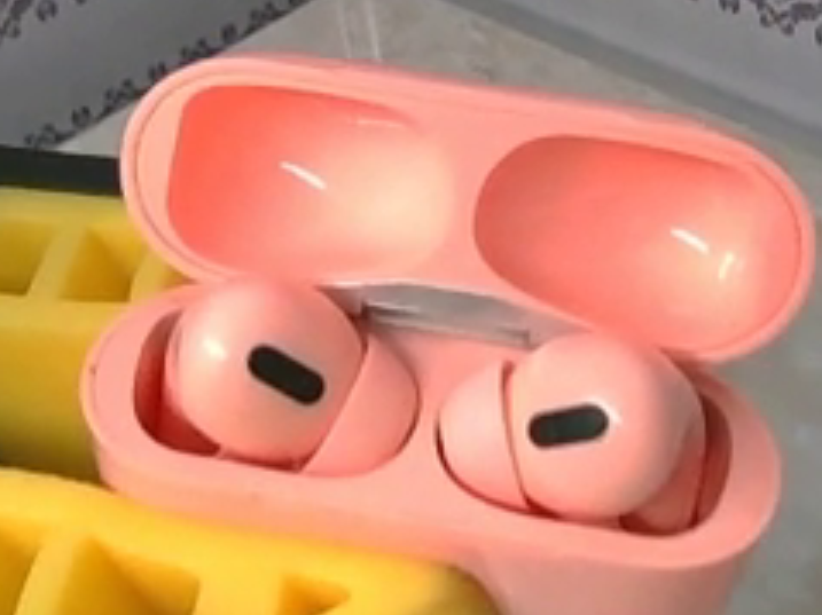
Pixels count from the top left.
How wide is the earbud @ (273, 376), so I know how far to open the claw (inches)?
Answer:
0.8
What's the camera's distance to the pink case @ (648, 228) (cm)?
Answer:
11.8
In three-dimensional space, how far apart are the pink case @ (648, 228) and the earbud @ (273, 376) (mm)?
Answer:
35
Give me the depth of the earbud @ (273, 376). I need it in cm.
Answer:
10.9
